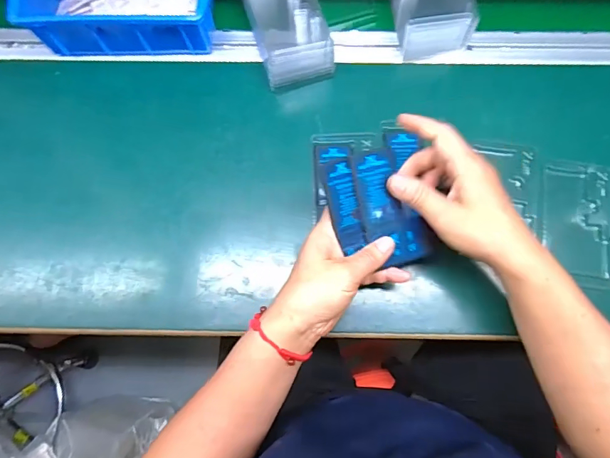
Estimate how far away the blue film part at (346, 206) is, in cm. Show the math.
Endpoints: (333, 159), (353, 253)
Physical size ~ 8.1 cm
Size in pixels = sqrt((353 - 333)**2 + (253 - 159)**2) = 96 px
Focal length ~ 430 px
Depth = focal length * physical size / size in pixels = 430 * 8.1 / 96 = 36.3 cm
